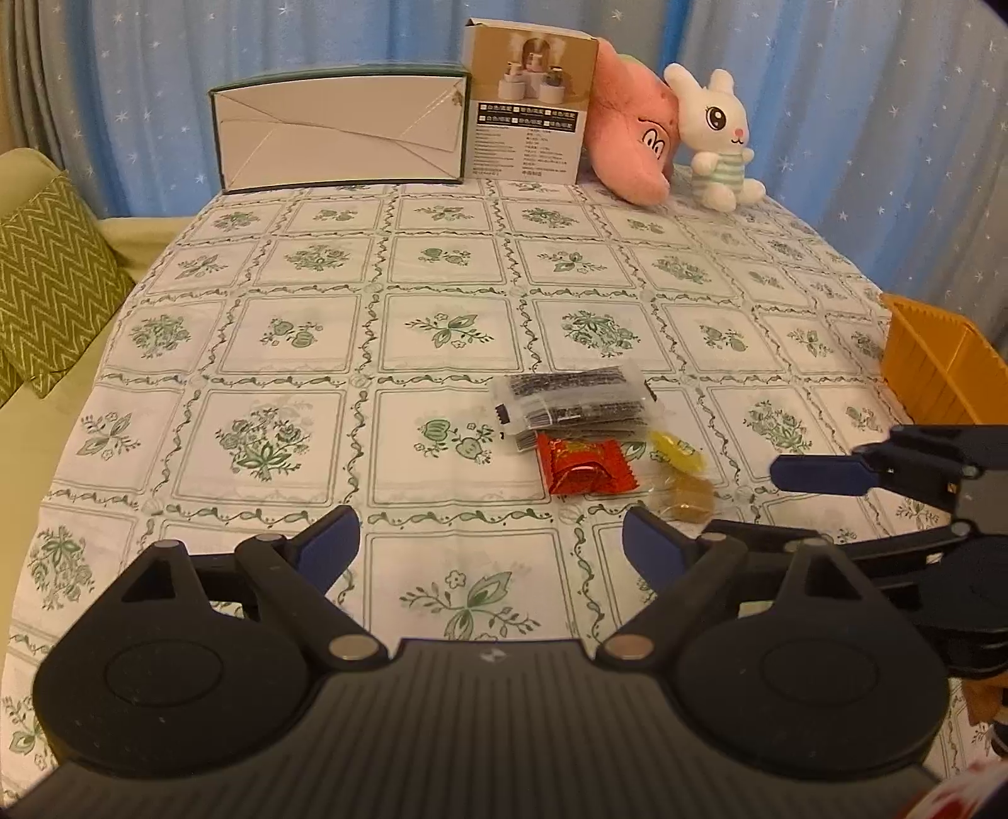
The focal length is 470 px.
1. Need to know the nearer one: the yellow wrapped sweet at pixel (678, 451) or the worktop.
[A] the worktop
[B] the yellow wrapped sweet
B
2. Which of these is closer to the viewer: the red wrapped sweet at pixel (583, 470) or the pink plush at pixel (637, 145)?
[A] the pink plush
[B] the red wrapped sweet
B
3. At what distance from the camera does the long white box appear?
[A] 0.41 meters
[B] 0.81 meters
A
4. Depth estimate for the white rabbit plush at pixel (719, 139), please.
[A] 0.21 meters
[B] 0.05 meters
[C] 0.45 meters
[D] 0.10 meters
C
